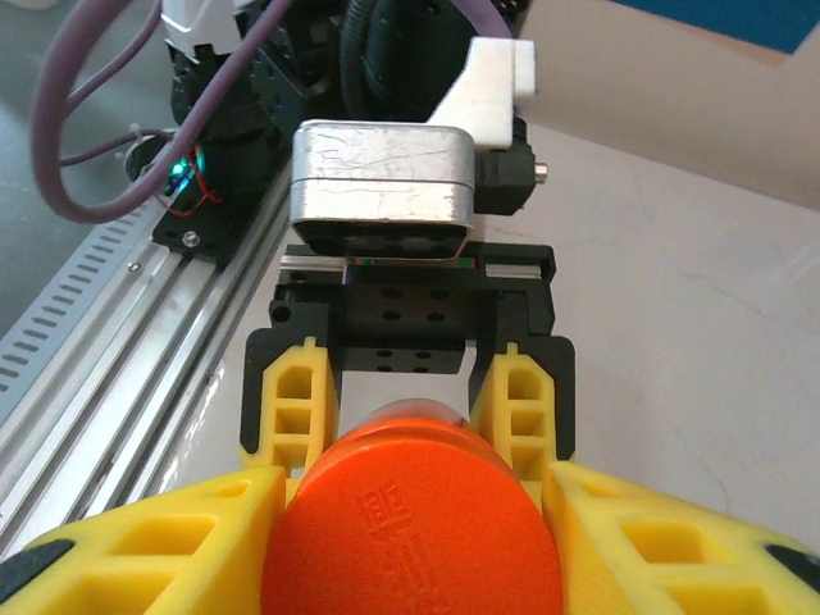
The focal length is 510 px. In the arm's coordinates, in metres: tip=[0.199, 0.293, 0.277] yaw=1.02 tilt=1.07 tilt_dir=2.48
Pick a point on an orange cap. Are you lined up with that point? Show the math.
Orange cap: at (410, 546)
Where the gripper would land if it went straight down: (414, 487)
Offset right in the image ~ -0.003 m
Offset up in the image ~ -0.012 m
Image right, in the arm's axes = (cos(yaw), sin(yaw)) = (cos(1.02), sin(1.02)) = (0.523, 0.852)
Image up, in the arm's axes = (-sin(yaw), cos(yaw)) = (-0.852, 0.523)
Move = offset right * image right + offset up * image up = -0.003 * (0.523, 0.852) + (-0.012) * (-0.852, 0.523) = (0.009, -0.009) m
New position = tip + move = (0.199, 0.293) + (0.009, -0.009) = (0.208, 0.284) m
Length of the move = sqrt(0.009**2 + (-0.009)**2) = 0.013 m
Lined up (within 0.02 m)? 0.013 < 0.02, so yes
